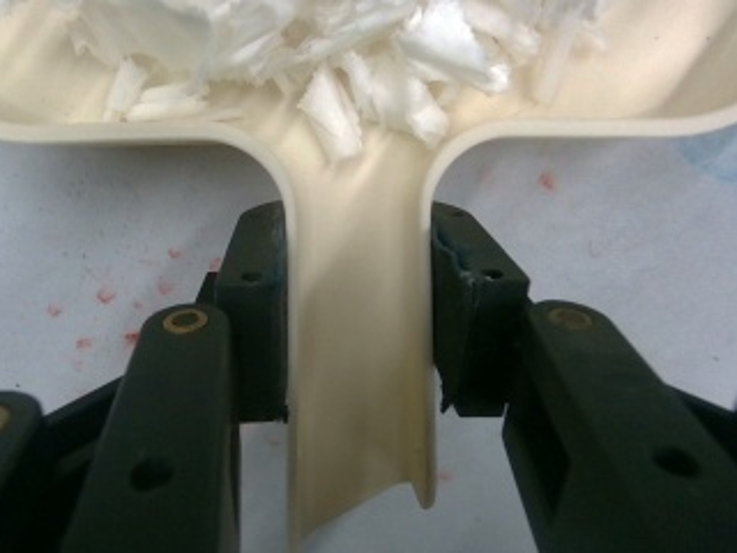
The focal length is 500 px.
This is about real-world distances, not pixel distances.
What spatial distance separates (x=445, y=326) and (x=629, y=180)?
0.212ft

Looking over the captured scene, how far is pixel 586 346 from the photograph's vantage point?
0.07 metres

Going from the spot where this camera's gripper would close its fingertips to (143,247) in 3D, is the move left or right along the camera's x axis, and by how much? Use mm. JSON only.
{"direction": "left", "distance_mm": 46}

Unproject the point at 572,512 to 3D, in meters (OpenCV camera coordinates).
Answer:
(0.023, 0.027, 0.059)

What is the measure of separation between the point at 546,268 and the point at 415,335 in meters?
0.04

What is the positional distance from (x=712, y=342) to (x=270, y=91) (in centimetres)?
11.9

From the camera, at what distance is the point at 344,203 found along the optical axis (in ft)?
0.33

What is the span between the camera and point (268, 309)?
7.2 cm

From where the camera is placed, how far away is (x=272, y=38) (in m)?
0.09

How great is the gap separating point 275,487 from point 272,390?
2.23 inches

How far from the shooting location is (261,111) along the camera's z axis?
9.7 cm

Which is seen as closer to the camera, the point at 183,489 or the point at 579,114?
the point at 183,489

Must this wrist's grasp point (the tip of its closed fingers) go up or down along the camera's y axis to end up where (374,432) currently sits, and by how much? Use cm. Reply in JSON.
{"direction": "down", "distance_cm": 3.6}

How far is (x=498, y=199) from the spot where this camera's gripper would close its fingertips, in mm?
37

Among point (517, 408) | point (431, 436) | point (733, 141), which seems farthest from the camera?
point (733, 141)

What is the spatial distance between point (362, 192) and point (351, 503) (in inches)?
2.48

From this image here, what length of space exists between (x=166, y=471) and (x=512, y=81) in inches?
3.58

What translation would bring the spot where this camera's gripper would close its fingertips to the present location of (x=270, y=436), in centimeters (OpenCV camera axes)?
(-1.9, 4.3, 1.1)

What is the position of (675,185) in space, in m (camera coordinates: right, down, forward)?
(0.070, -0.021, 0.121)

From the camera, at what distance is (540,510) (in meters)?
0.07

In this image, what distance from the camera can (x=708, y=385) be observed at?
0.427 feet

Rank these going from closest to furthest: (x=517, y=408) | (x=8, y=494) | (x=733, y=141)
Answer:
(x=8, y=494)
(x=517, y=408)
(x=733, y=141)

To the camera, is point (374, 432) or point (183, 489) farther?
point (374, 432)

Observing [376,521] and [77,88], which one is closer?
[77,88]

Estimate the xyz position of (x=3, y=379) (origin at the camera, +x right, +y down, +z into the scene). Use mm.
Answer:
(-86, 24, 110)

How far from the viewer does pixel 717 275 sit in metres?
0.12

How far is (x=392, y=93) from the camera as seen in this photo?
0.10 metres
